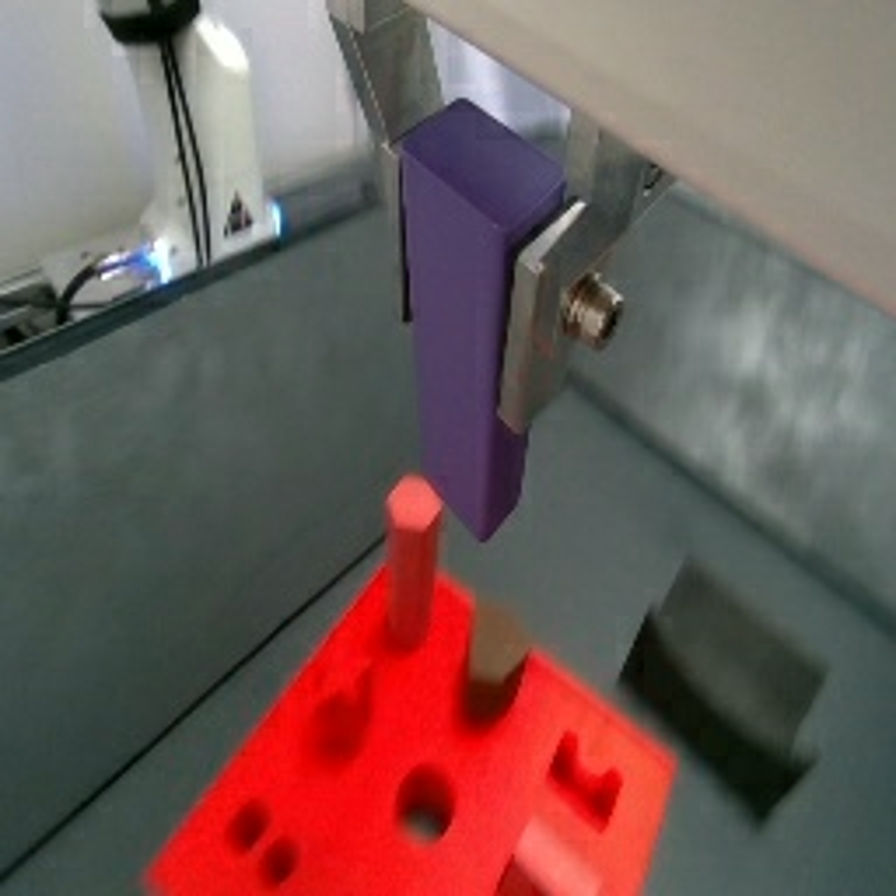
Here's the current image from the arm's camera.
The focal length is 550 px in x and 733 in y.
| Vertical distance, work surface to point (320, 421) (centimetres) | 8.0 |
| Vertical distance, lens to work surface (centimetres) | 39.2 |
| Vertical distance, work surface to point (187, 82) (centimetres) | 22.0 |
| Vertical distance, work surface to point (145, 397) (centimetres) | 13.0 |
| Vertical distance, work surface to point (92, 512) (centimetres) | 9.9 |
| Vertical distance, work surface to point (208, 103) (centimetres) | 20.6 |
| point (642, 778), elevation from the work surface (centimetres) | 5.0 |
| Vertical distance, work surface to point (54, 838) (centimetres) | 0.0 |
